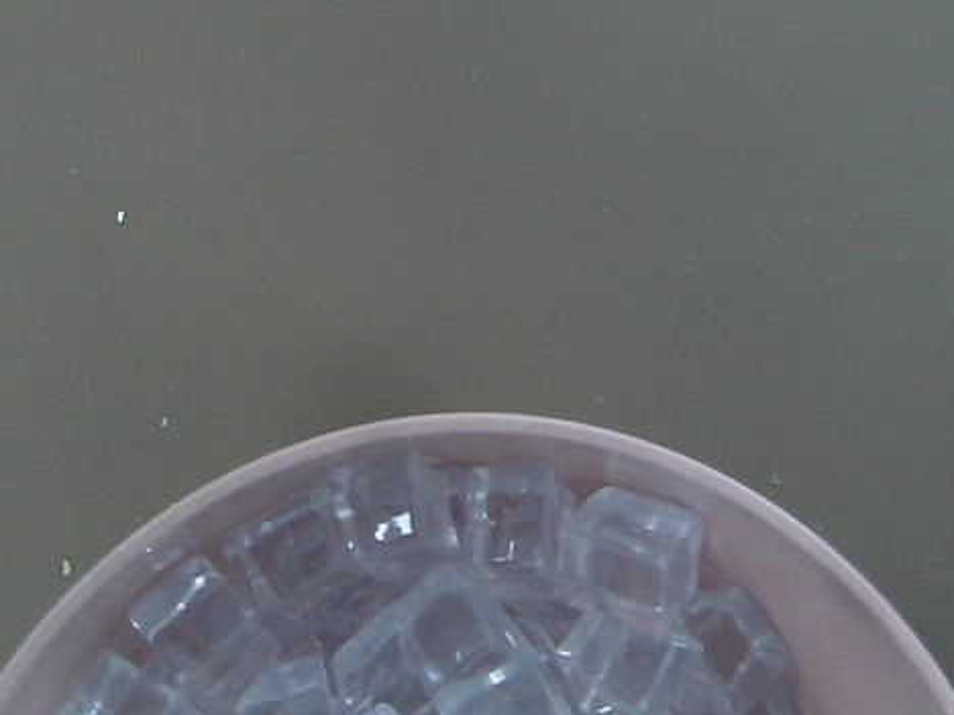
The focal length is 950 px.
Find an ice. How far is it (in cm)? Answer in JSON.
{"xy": [630, 544], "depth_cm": 19.8}
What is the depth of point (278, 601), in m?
0.202
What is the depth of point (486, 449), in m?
0.194
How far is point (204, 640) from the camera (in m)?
0.196
